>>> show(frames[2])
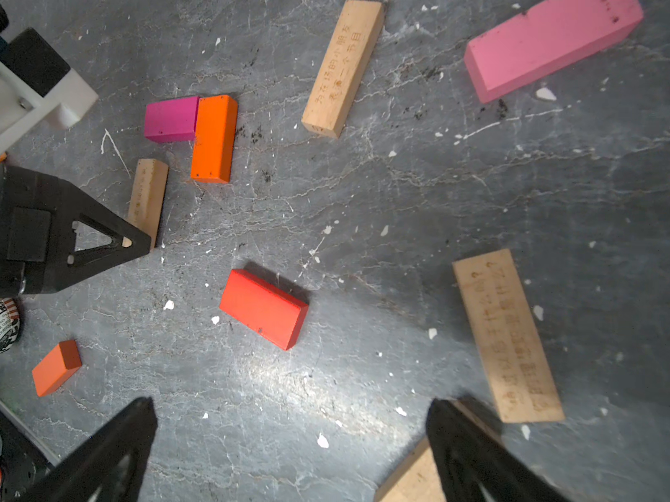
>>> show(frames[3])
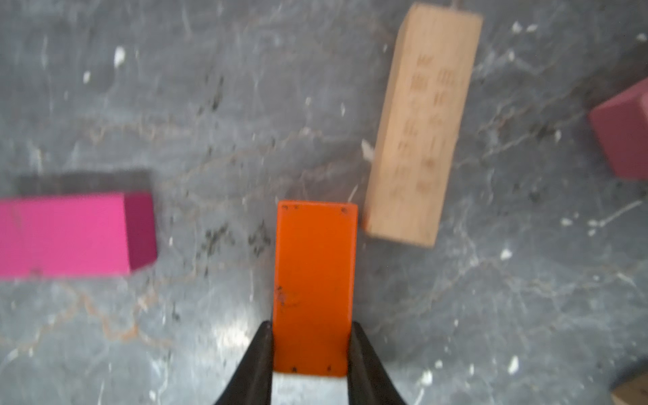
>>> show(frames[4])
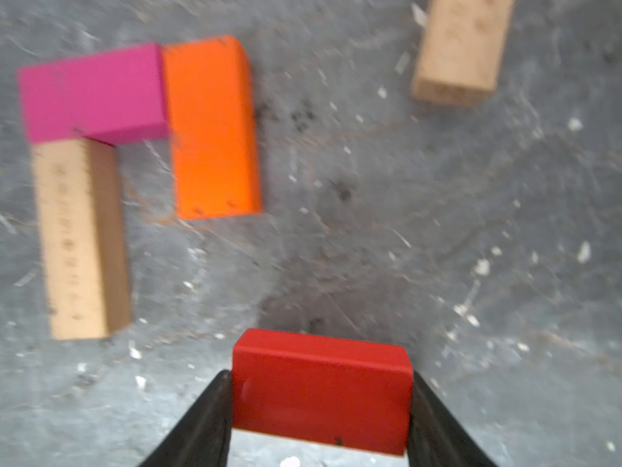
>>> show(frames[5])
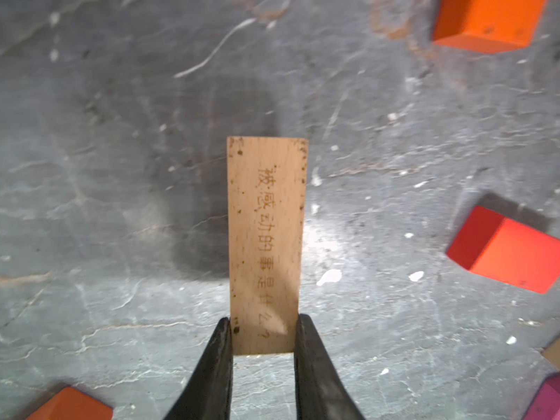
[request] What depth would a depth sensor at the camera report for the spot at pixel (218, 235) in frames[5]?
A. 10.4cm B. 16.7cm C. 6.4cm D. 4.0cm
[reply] A
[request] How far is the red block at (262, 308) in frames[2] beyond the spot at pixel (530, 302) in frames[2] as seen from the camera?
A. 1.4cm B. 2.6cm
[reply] B
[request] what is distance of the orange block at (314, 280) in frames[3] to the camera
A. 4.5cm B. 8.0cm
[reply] B
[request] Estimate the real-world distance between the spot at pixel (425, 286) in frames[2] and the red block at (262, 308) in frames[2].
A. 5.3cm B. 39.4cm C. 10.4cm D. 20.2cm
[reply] C
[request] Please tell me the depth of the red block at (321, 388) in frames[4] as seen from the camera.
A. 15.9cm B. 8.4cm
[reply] B
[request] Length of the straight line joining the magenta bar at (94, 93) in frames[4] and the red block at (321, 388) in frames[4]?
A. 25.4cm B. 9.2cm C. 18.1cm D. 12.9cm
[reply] D
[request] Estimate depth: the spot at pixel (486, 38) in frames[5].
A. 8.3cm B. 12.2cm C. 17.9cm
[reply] A
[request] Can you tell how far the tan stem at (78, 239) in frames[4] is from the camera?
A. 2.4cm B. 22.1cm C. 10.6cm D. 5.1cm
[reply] C
